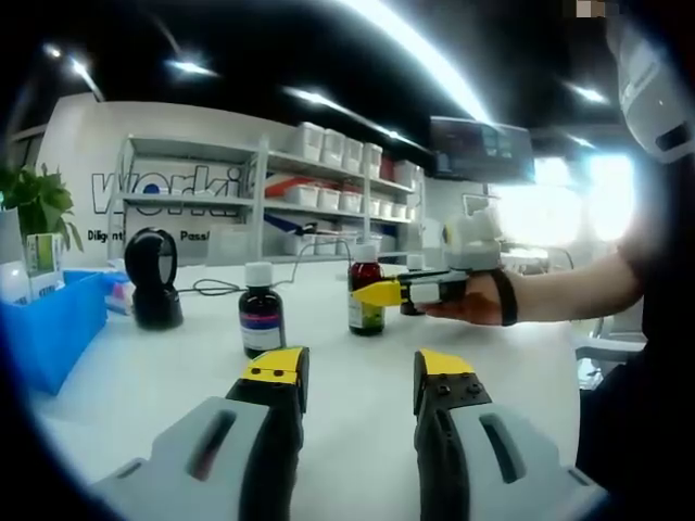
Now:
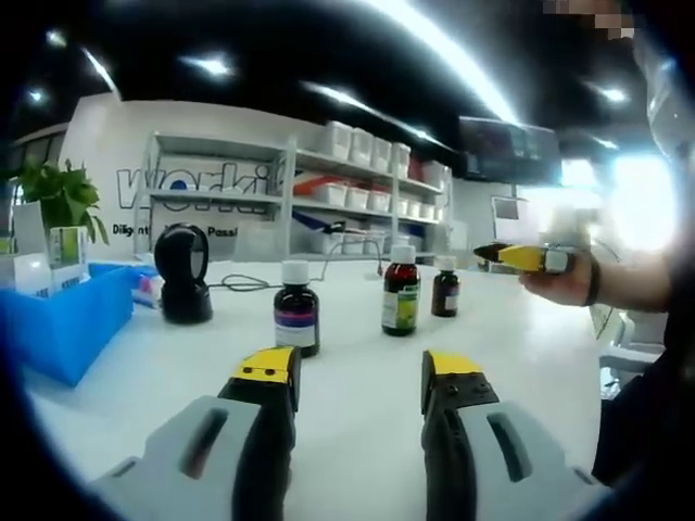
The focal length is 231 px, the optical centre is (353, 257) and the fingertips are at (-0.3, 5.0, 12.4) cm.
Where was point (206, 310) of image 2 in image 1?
[177, 316]
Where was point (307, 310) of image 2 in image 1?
[271, 312]
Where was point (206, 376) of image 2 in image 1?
[181, 382]
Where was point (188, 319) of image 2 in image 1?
[159, 325]
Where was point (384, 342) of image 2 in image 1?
[353, 342]
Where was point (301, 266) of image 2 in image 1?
[265, 268]
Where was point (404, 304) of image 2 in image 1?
[369, 303]
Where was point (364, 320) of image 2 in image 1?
[332, 321]
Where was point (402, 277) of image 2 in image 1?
[366, 276]
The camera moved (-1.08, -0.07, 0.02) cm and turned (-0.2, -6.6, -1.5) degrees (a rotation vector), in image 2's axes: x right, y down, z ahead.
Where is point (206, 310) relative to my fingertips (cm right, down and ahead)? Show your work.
In image 1: (177, 316)
Lens distortion: too large to triangulate
Depth by eye ≈ 27.7 cm
Right of the camera ≈ -21.1 cm
Down from the camera ≈ 7.6 cm
Offset = (right, down, depth) − fingertips = (-21.1, 7.6, 27.7) − (-0.3, 5.0, 12.4) = (-20.8, 2.6, 15.3) cm
Would the fingertips close on that exact spot? no
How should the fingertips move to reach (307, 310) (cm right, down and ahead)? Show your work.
In image 1: (271, 312)
Lens distortion: small
Without the rotation = (271, 312) rotated by (0.2, 6.6, 1.5) degrees = (299, 308)
Parallax in x = 299 − 307 = -8 px, too small to triangulate
Depth by eye ≈ 22.2 cm
Right of the camera ≈ -4.6 cm
Down from the camera ≈ 5.2 cm
Offset = (right, down, depth) − fingertips = (-4.6, 5.2, 22.2) − (-0.3, 5.0, 12.4) = (-4.3, 0.2, 9.8) cm
Would the fingertips close on that exact spot? no
